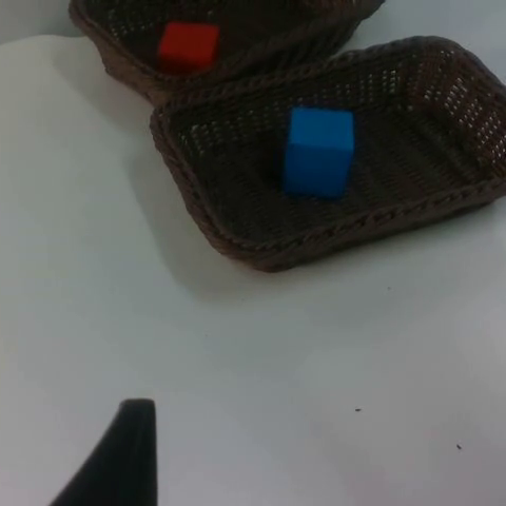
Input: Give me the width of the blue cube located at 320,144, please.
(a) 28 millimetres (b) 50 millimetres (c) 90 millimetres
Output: b
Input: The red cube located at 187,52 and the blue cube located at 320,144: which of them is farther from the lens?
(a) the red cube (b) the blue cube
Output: a
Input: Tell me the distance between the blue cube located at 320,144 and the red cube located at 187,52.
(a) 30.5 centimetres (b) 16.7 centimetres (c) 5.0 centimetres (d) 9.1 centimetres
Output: b
